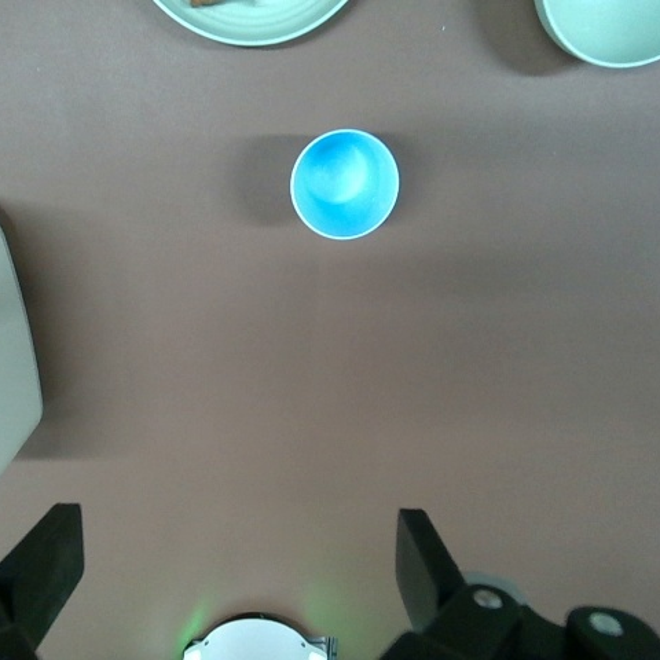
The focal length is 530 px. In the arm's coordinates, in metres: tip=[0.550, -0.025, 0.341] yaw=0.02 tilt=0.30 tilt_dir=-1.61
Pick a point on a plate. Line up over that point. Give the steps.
Plate: at (231, 21)
Going straight down, the gripper lands at: (268, 260)
Gap right in the picture ≈ -0.023 m
Gap up in the picture ≈ 0.189 m
Picture right, in the arm's axes = (cos(yaw), sin(yaw)) = (cos(0.02), sin(0.02)) = (1.000, 0.020)
Picture up, in the arm's axes = (-sin(yaw), cos(yaw)) = (-0.020, 1.000)
Move = gap right × picture right + gap up × picture up = -0.023 × (1.000, 0.020) + 0.189 × (-0.020, 1.000) = (-0.027, 0.189) m
Goal = tip + move = (0.550, -0.025) + (-0.027, 0.189) = (0.523, 0.164) m
Distance to move = √((-0.027)² + 0.189²) = 0.191 m
Lined up already (within 0.02 m)? 0.191 ≥ 0.02, so no
